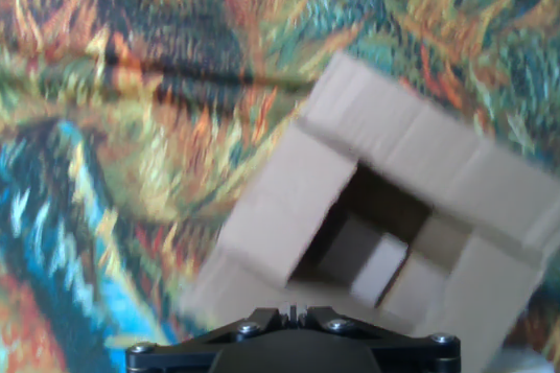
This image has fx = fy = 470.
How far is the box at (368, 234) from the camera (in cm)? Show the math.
Real span ≈ 20.3 cm
Edge pixels: (259, 172), (515, 317)
Span in pixels = √((515 - 259)² + (317 - 172)²) = 294 px
Depth = focal length · real span / span in pixels = 470 · 20.3 / 294 = 32.5 cm
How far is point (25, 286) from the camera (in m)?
0.475
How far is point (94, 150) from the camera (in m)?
0.471
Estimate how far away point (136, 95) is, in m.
0.468
